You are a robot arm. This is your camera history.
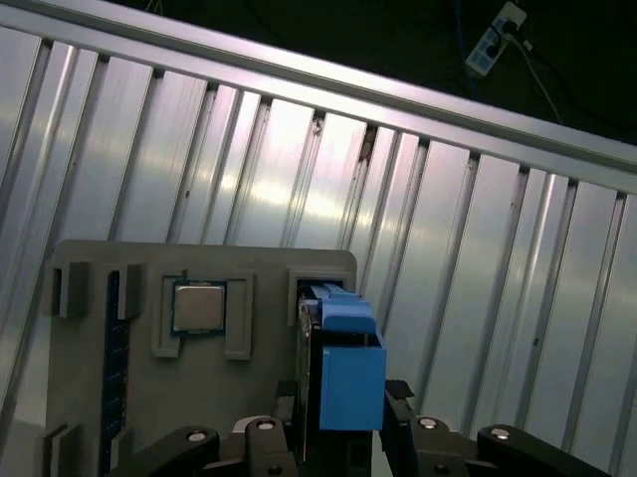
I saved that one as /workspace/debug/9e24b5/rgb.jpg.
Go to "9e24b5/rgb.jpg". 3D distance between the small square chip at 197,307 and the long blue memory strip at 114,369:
6.6 cm
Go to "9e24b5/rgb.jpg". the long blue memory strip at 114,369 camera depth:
25.5 cm
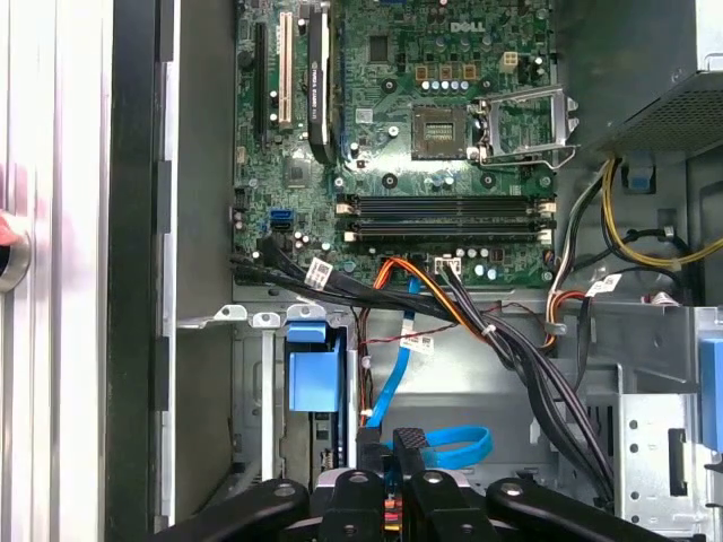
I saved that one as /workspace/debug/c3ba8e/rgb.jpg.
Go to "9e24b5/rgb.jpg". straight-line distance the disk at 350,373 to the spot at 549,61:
138.9 cm
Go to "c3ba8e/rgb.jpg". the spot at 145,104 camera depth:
18.9 cm
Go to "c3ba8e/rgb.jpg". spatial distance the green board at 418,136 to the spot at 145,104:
20.8 cm
